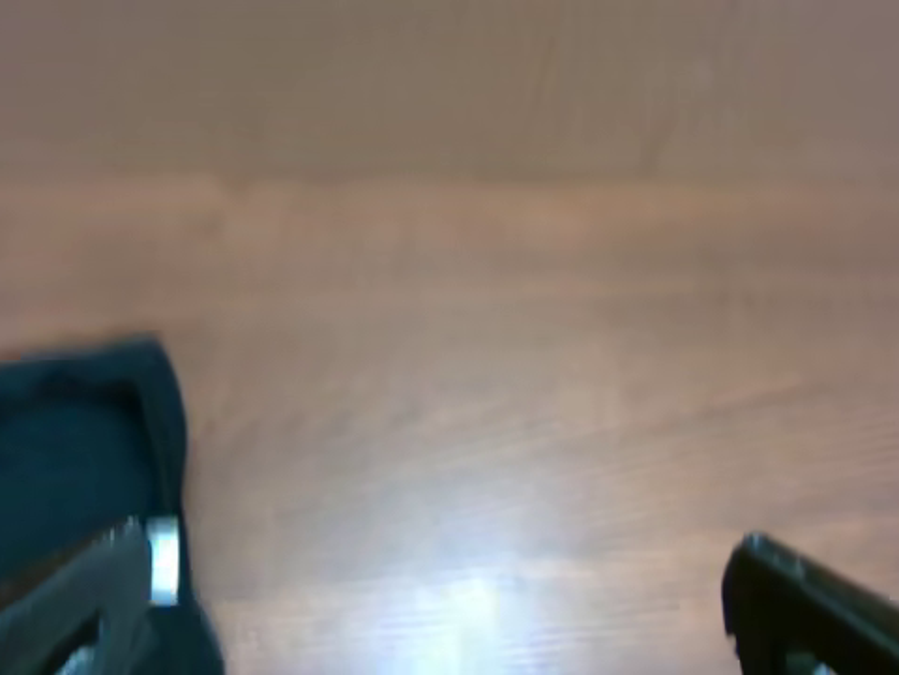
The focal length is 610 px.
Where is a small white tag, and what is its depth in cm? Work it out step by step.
Location: (163, 525)
Opposite edges: (162, 518), (162, 604)
Apparent size = 604 - 518 = 86 px
True size ≈ 3.9 cm
Depth = focal length × true size / apparent size = 610 × 3.9 / 86 = 27.7 cm
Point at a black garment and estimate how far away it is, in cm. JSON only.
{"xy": [4, 462], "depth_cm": 28.9}
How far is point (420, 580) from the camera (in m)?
0.381
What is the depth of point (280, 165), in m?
0.568
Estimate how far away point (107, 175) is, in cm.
54.5
